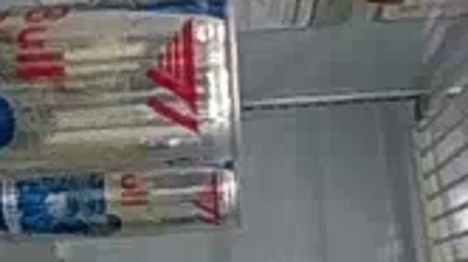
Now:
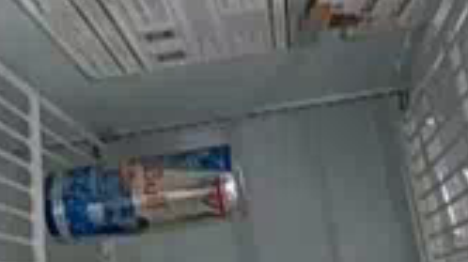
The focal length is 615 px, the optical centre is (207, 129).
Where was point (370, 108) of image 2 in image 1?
[380, 114]
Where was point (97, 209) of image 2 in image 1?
[59, 201]
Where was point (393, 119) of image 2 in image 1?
[404, 129]
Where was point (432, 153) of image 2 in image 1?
[452, 172]
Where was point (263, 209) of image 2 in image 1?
[247, 220]
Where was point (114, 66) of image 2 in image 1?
hidden
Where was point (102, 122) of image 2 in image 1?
hidden
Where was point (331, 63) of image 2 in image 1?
[352, 53]
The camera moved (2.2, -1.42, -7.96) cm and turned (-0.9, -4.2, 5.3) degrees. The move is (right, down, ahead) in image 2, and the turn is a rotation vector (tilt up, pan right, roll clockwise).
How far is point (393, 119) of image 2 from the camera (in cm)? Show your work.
In image 1: (404, 129)
Lens distortion: small
With the camera's turn undone = (404, 129) rotated by (0.9, 4.2, -5.3) degrees = (454, 98)
Shift in x = 454 - 393 = 61 px
Pixels from centre = 454 - 207 = 247 px
Depth = (focal length * move right - pixels from centre * move ahead) / shift = (615 * 2.2 - 247 * (-7.96)) / 61 = (1353 - (-1966.12)) / 61 = 3319.12 / 61 = 54.4 cm
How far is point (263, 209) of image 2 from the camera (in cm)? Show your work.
In image 1: (247, 220)
Lens distortion: small
With the camera's turn undone = (247, 220) rotated by (0.9, 4.2, -5.3) degrees = (300, 205)
Shift in x = 300 - 263 = 37 px
Pixels from centre = 300 - 207 = 93 px
Depth = (focal length * move right - pixels from centre * move ahead) / shift = (615 * 2.2 - 93 * (-7.96)) / 37 = (1353 - (-740.28)) / 37 = 2093.28 / 37 = 56.6 cm
